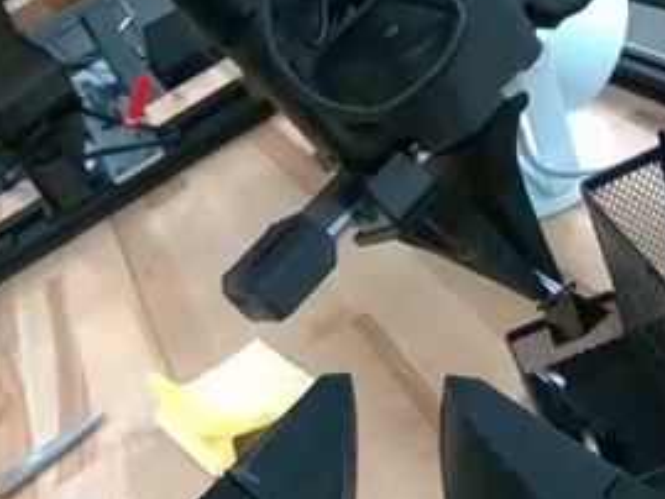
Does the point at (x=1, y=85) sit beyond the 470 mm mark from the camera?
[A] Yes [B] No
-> A
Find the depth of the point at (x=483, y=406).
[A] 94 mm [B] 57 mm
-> A
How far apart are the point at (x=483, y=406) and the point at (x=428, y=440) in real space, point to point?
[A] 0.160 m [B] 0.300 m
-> B
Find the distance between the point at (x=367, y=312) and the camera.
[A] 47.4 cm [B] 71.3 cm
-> A
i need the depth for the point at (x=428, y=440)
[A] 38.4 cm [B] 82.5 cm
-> A
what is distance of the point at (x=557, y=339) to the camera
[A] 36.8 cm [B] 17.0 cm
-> A
